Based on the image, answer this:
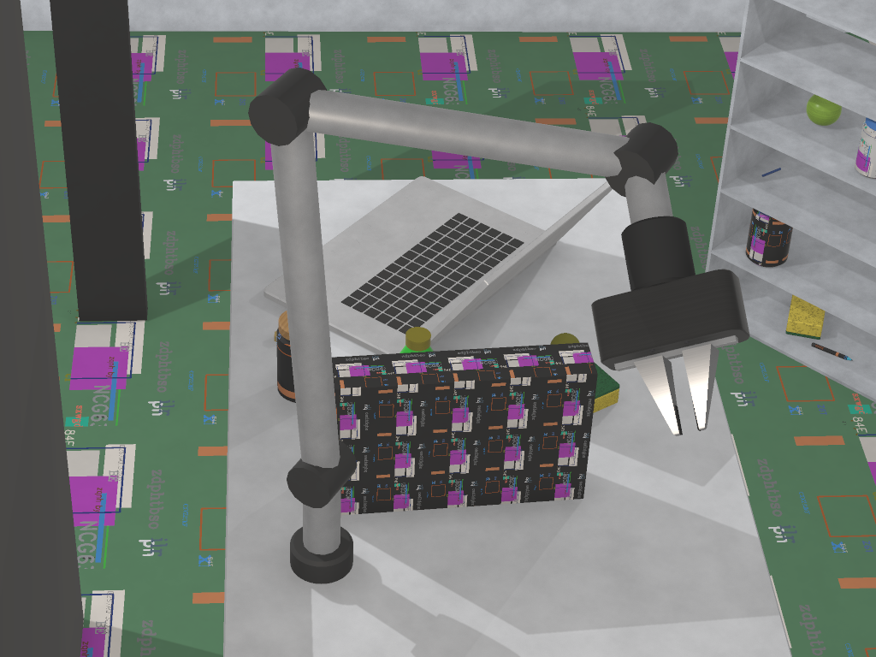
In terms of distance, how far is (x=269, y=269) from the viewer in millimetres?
2705

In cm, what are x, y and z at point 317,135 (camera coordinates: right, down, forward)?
(-27.6, -44.4, 462.0)

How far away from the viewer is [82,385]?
153.30 inches

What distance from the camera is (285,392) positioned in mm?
2479

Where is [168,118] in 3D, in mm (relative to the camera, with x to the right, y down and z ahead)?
(-625, -486, 4652)

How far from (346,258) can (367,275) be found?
0.156 feet

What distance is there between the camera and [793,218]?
12.777 ft

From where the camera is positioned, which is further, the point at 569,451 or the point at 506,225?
the point at 506,225

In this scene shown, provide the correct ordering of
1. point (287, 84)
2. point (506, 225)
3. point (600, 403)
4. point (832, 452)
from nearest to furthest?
point (287, 84)
point (600, 403)
point (506, 225)
point (832, 452)

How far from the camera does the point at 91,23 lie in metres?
3.627

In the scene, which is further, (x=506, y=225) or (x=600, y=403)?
(x=506, y=225)

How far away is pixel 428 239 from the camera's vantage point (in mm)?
2751

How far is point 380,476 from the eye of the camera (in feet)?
7.564

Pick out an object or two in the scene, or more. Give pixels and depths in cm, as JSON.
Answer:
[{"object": "box", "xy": [465, 426], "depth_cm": 227.5}]

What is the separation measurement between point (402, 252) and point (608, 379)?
1.250ft

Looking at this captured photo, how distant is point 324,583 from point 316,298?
38.0 cm

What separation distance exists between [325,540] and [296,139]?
20.26 inches

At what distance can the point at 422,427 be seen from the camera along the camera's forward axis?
2267 millimetres
